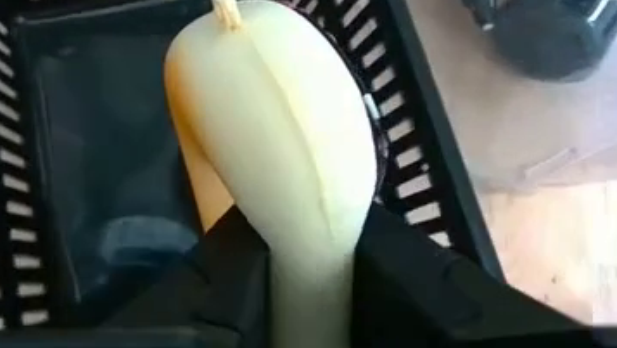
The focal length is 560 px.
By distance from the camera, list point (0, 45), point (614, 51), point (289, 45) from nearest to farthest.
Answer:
1. point (289, 45)
2. point (0, 45)
3. point (614, 51)

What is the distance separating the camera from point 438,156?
12.0 cm

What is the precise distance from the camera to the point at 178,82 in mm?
94

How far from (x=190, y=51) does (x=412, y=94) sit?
54 mm

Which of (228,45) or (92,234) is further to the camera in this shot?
(92,234)

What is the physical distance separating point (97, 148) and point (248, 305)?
0.117 m

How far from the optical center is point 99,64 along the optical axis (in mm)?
171

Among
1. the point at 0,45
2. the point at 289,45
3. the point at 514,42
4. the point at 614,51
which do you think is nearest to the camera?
the point at 289,45

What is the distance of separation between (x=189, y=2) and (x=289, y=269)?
123mm

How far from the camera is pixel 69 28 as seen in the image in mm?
171

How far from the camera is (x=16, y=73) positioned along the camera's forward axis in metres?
0.159

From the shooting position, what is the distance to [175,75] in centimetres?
9.5

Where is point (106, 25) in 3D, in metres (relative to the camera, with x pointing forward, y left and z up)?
(0.172, 0.065, 0.048)

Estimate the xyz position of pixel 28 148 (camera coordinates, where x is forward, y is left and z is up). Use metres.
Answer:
(0.157, 0.082, 0.007)

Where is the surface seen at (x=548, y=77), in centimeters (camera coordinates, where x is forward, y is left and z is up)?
(19.0, -7.9, 3.2)

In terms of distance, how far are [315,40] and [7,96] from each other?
10.5cm

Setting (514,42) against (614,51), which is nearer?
(514,42)

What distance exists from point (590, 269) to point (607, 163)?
38mm

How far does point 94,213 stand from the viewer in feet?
0.538

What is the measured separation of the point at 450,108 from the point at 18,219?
140 mm

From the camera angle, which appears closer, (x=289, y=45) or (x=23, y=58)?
(x=289, y=45)

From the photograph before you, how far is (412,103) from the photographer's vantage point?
126 mm

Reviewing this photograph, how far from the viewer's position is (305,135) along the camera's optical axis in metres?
0.082
